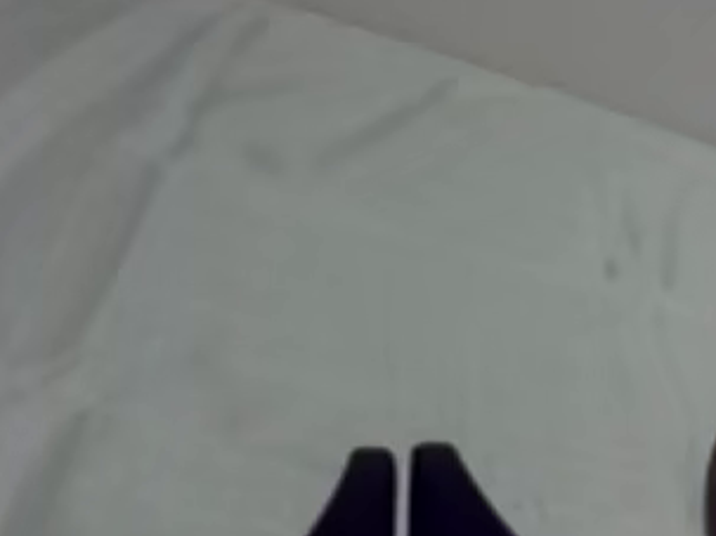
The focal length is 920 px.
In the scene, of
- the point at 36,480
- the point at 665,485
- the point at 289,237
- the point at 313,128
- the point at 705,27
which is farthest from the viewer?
the point at 705,27

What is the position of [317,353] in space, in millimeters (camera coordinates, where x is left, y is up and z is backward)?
(17, -37, -395)

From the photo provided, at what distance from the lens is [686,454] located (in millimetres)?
398

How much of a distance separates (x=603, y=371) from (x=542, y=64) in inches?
12.27

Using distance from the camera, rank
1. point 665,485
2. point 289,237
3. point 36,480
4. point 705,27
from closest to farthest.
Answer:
point 36,480
point 665,485
point 289,237
point 705,27

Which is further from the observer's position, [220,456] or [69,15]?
[69,15]

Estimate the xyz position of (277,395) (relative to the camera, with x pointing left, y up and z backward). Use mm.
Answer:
(33, -52, -371)

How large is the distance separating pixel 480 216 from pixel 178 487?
0.255 m

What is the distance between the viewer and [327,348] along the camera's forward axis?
1.309ft

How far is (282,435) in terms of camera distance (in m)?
0.356

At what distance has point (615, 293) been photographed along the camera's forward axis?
487 mm

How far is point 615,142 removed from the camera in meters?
0.629

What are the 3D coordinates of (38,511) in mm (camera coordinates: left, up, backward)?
(113, -86, -301)

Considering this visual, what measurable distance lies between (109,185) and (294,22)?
0.246m

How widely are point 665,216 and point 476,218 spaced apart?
145 millimetres

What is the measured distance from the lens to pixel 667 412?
41.9 centimetres

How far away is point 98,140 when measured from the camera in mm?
473

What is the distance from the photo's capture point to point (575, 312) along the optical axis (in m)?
0.464

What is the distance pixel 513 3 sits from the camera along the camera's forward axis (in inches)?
25.37

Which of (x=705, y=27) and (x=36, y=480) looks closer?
(x=36, y=480)

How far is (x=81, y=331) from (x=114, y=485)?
0.080m

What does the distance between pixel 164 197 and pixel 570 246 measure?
227 mm

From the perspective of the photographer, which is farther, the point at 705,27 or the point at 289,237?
the point at 705,27
